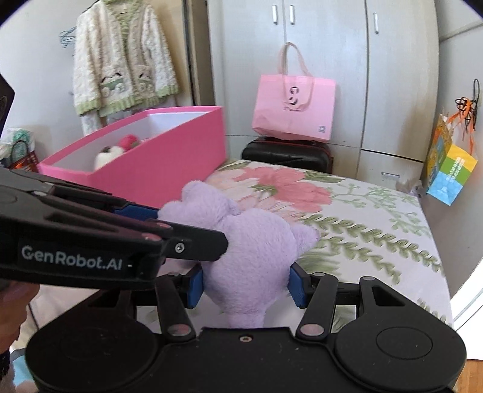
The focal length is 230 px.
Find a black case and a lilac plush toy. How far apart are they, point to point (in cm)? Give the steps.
Black case: at (302, 154), depth ~ 80.8 cm
Lilac plush toy: at (249, 277), depth ~ 12.2 cm
Difference across the image ~ 33.7 cm
Depth difference = 80.8 - 12.2 = 68.6 cm
Total distance = sqrt(difference across the image**2 + depth difference**2) = sqrt(33.7**2 + 68.6**2) = 76.4 cm
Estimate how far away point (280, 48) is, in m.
0.755
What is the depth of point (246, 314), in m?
0.120
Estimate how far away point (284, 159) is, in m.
0.827
